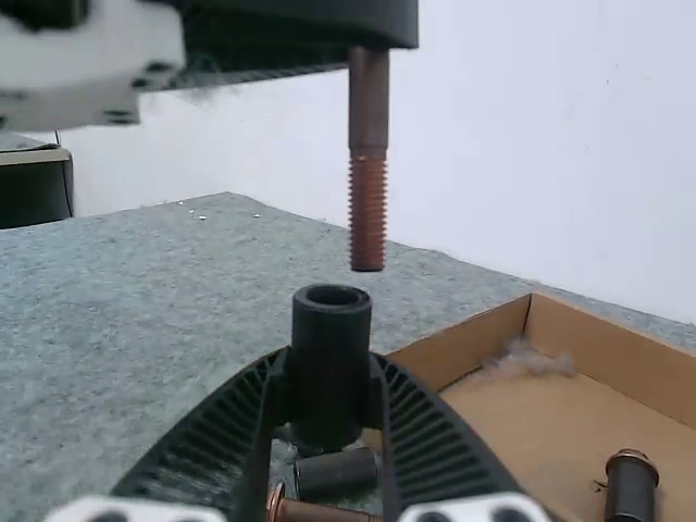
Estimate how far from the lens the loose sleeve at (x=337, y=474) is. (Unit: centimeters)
22.6
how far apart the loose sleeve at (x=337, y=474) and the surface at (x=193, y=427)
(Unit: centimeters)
15.4
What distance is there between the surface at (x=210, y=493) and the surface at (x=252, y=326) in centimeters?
30.3
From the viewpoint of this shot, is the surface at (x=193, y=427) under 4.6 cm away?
No
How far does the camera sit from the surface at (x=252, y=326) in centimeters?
37.4
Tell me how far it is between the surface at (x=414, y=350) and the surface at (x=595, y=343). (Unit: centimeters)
11.7
